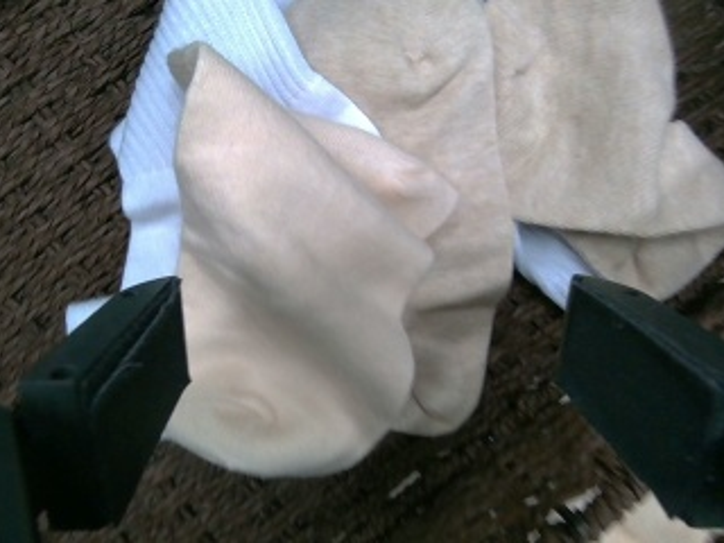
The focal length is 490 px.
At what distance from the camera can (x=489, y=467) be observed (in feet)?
0.579

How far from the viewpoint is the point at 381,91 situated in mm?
156

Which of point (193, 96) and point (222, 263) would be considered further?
point (222, 263)

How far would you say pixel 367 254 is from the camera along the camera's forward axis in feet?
0.450

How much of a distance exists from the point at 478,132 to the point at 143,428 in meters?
0.137

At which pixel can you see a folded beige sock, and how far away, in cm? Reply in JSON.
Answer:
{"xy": [299, 306], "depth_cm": 13.2}

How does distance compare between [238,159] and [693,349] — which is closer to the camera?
[693,349]

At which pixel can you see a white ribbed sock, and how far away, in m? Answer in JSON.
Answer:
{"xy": [265, 50], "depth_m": 0.148}

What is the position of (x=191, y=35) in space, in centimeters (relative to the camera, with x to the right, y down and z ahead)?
(-5.1, -7.1, 14.3)

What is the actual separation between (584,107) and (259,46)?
0.358 feet

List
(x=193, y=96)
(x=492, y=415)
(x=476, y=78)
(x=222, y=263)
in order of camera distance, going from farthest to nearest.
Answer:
(x=492, y=415) → (x=476, y=78) → (x=222, y=263) → (x=193, y=96)

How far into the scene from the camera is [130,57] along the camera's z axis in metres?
0.168

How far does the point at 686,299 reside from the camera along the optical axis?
0.656 feet

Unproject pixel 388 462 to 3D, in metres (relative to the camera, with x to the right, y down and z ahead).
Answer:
(0.009, 0.072, 0.186)

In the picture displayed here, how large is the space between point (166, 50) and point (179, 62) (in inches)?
1.00

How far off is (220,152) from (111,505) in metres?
0.079

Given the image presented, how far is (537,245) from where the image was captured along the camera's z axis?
18.2 cm

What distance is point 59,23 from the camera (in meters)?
0.163

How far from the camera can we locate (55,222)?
0.164m
